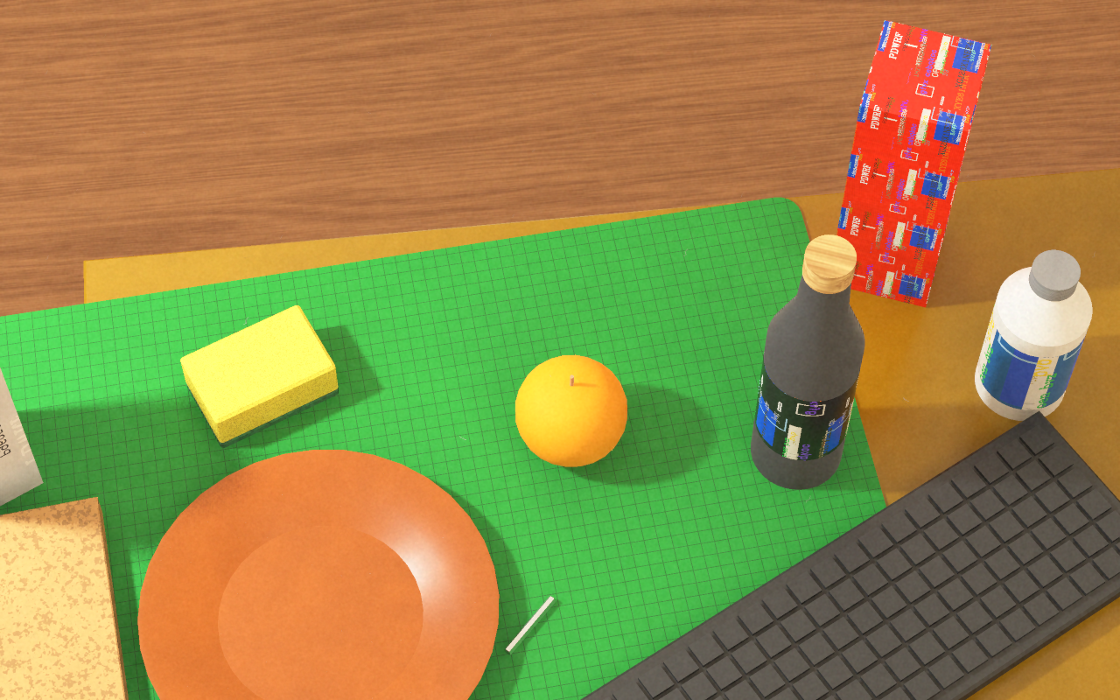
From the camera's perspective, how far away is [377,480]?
5.197 feet

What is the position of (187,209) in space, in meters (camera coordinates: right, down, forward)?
(-0.403, -0.152, 2.659)

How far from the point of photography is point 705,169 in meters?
2.689

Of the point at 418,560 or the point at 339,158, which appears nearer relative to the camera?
the point at 418,560

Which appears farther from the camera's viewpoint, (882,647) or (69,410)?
(69,410)

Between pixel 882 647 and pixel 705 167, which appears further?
pixel 705 167

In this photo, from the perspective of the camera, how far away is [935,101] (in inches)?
59.46

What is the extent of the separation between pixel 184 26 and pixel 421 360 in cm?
124.5

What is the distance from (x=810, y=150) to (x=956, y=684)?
126.3cm

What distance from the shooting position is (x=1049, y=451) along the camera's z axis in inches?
62.78

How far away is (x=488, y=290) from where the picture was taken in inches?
66.02

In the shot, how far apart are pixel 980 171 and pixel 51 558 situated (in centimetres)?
142.3

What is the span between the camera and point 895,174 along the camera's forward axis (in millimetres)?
1557

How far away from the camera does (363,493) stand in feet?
5.192

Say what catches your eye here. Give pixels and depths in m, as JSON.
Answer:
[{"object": "bottle", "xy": [1034, 338], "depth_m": 1.545}, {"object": "box", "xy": [908, 157], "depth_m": 1.539}]

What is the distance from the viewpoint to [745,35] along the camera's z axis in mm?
2785

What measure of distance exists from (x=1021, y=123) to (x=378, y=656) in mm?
1416

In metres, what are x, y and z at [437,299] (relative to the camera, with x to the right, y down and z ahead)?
(-0.084, -0.034, 1.673)
